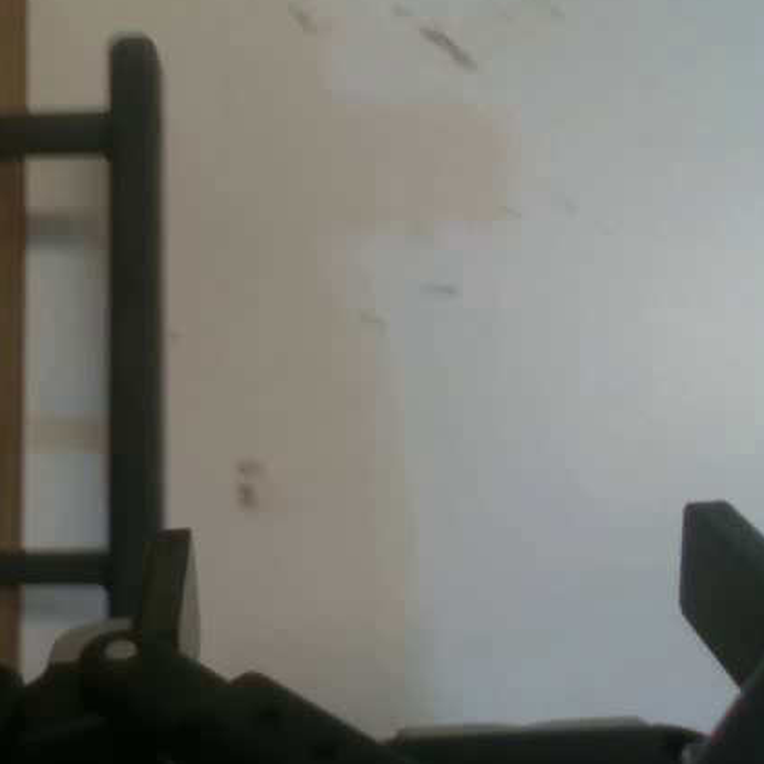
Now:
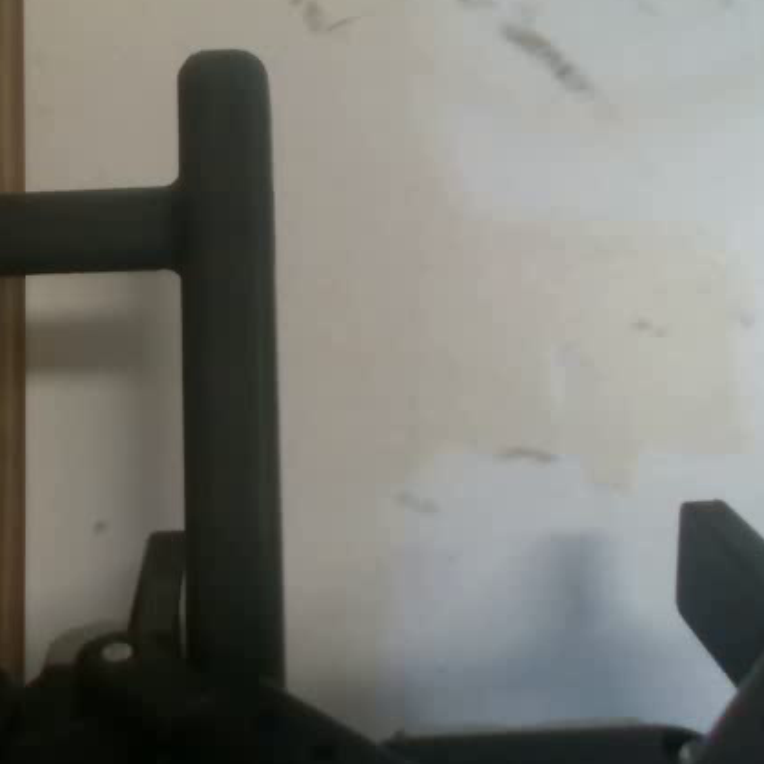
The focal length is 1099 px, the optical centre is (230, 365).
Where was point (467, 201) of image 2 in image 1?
[405, 134]
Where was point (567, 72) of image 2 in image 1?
[463, 58]
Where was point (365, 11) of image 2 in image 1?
[343, 17]
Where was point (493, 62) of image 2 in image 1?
[422, 49]
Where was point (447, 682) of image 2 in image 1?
[387, 428]
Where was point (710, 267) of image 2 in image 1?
[553, 174]
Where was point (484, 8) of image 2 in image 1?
[417, 16]
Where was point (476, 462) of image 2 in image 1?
[408, 294]
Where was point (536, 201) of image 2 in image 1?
[448, 134]
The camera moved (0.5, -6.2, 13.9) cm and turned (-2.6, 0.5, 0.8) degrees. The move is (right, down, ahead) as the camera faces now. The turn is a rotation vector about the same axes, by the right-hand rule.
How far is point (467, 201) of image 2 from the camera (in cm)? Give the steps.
Match in image 1: (405, 134)
Lens distortion: small
Corrected for the turn = (405, 134) rotated by (2.6, -0.5, -0.8) degrees = (393, 79)
Disparity in y = 79 - 201 = -122 px
Pixels from centre = 79 - 365 = -286 px
Depth = (focal length * move down - pixels from centre * move ahead) / disparity = (1099 * (-6.2) - (-286) * 13.9) / (-122) = (-6813.8 - (-3975.4)) / (-122) = -2838.4 / (-122) = 23.3 cm
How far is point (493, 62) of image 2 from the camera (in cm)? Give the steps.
Match in image 1: (422, 49)
Lens distortion: small
Corrected for the turn = (422, 49) rotated by (2.6, -0.5, -0.8) degrees = (410, -8)
Disparity in x = 410 - 493 = -83 px
Pixels from centre = 410 - 230 = 180 px
Depth = (focal length * move right - pixels from centre * move ahead) / disparity = (1099 * 0.5 - 180 * 13.9) / (-83) = (549.5 - 2502) / (-83) = -1952.5 / (-83) = 23.5 cm
